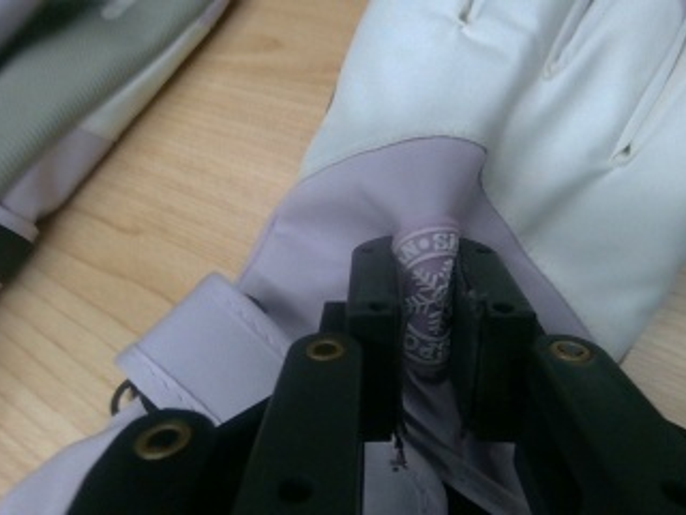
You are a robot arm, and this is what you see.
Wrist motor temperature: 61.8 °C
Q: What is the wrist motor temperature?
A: The wrist motor temperature is 61.8 °C.
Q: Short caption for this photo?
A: Robot gripper pinching a glove
Q: From where the camera is, is the surface at (341,269) the more distant one compared to the printed badge near (427,307)?
A: yes
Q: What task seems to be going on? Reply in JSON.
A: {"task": "grasping a pale glove on a wooden surface"}
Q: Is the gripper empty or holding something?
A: Holding something
